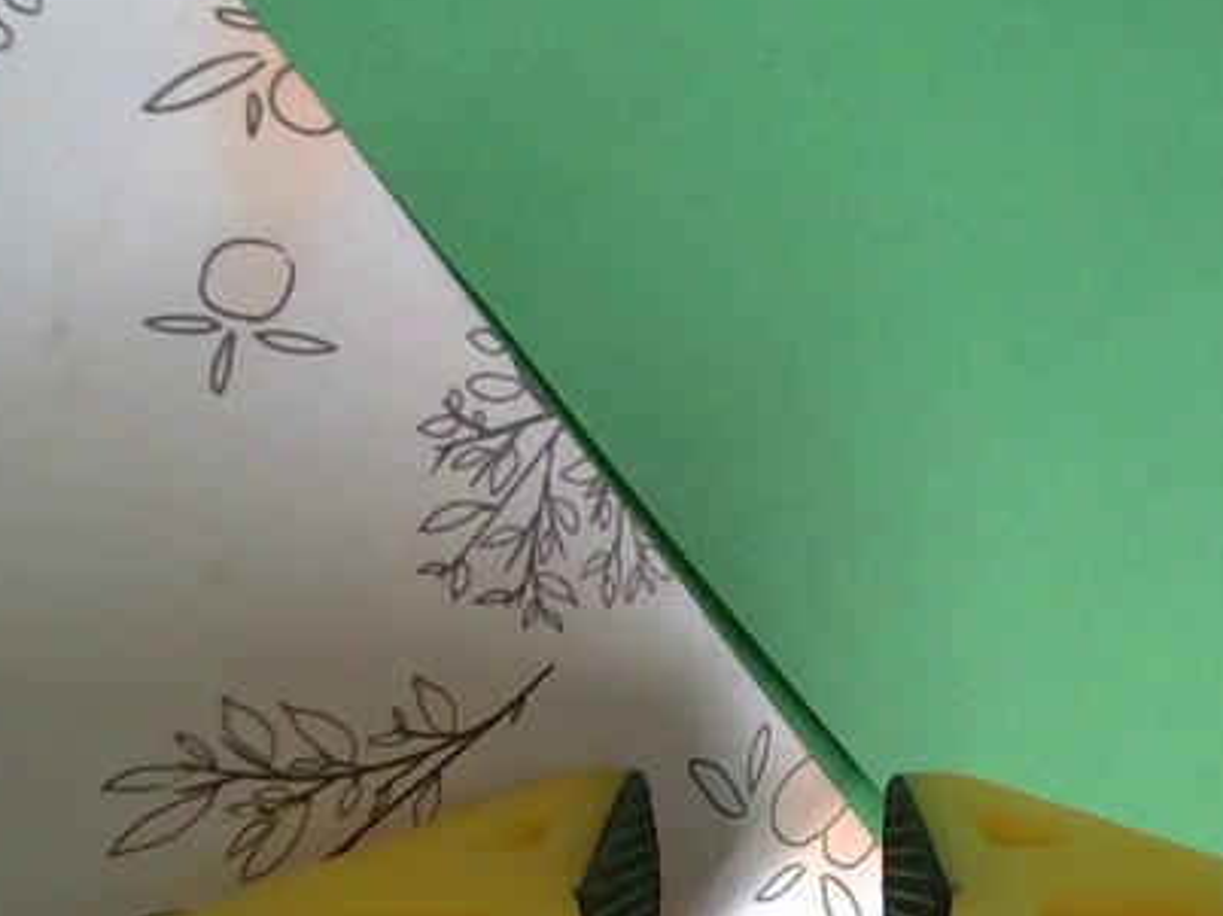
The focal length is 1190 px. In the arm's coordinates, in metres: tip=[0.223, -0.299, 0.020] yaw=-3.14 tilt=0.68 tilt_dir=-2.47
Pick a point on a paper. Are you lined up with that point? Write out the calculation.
Paper: pixel (914, 178)
Where the gripper would land, going straight down: (719, 796)
Offset right in the image ≈ 0.019 m
Offset up in the image ≈ 0.052 m
Image right, in the arm's axes = (cos(yaw), sin(yaw)) = (cos(-3.14), sin(-3.14)) = (-1.000, -0.002)
Image up, in the arm's axes = (-sin(yaw), cos(yaw)) = (0.002, -1.000)
Move = offset right × image right + offset up × image up = 0.019 × (-1.000, -0.002) + 0.052 × (0.002, -1.000) = (-0.019, -0.052) m
Target = tip + move = (0.223, -0.299) + (-0.019, -0.052) = (0.204, -0.351) m
Length of the move = √((-0.019)² + (-0.052)²) = 0.055 m
Lined up (within 0.02 m)? 0.055 ≥ 0.02, so no
